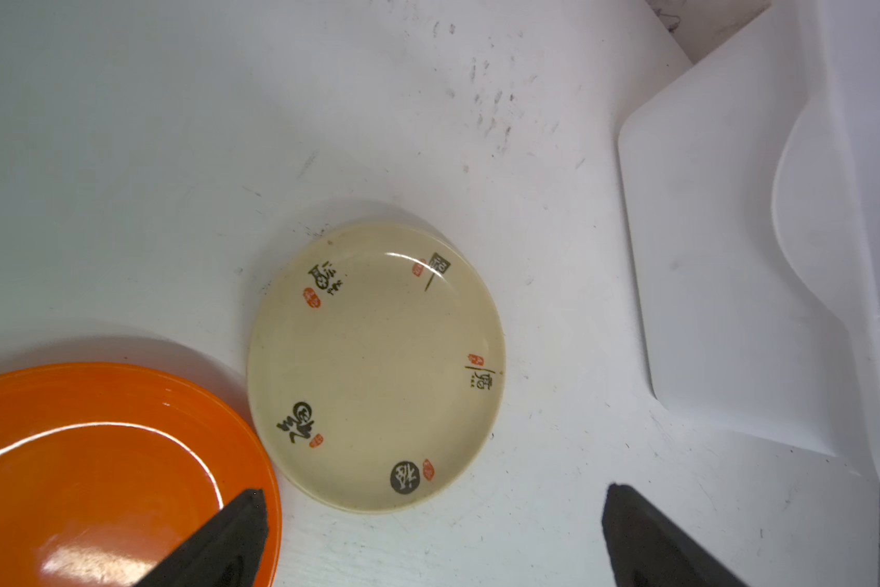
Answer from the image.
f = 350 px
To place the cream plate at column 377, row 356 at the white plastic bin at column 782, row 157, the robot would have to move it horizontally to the right in the image.
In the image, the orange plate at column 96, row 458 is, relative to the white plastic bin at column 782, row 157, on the left.
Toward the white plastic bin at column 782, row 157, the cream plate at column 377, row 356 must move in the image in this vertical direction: up.
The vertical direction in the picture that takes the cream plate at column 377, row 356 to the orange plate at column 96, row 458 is down.
